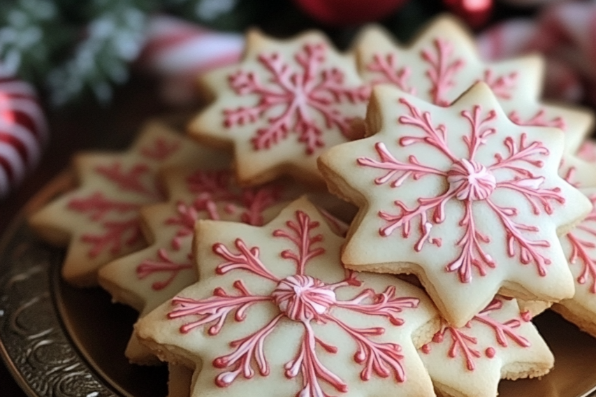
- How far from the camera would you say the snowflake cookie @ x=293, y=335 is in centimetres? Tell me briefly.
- Approximately 41.1 cm.
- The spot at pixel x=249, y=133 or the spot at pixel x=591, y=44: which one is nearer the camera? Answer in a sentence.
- I'd say the spot at pixel x=249, y=133.
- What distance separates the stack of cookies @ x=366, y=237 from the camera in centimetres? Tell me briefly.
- Looks like 41.9 cm.
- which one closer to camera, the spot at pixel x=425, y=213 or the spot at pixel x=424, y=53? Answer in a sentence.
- The spot at pixel x=425, y=213 sits closer.
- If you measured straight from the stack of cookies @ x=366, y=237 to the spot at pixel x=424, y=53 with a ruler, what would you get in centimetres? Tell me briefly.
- Around 9.8 cm.
